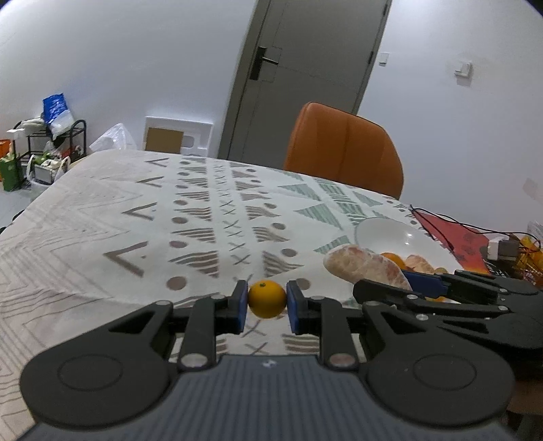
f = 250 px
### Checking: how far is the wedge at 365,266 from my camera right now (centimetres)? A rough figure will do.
About 17 centimetres.

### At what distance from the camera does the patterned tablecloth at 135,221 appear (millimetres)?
About 257 millimetres from the camera.

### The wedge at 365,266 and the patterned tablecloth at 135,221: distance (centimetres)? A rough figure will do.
Somewhere around 24 centimetres.

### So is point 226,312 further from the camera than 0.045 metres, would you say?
Yes

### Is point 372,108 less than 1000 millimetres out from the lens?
No

